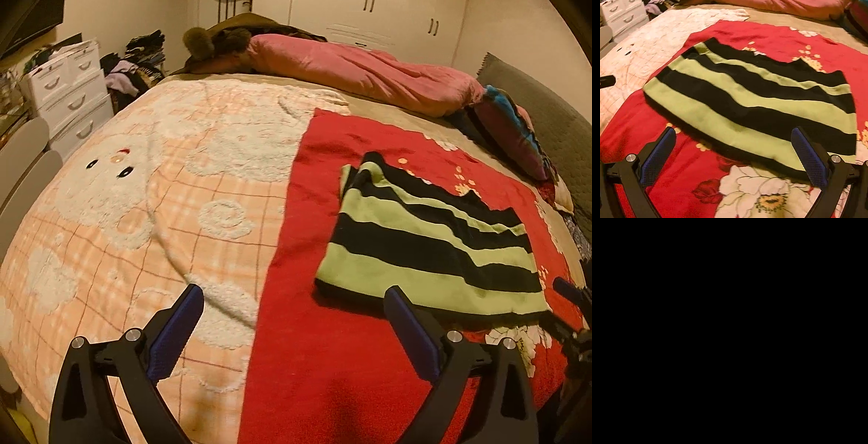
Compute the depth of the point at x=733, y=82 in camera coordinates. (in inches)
10.5 inches
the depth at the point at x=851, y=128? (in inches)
7.3 inches
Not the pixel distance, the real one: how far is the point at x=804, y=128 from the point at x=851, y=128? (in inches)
3.8 inches
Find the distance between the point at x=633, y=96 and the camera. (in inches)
11.2 inches
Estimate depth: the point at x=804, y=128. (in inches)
7.8 inches
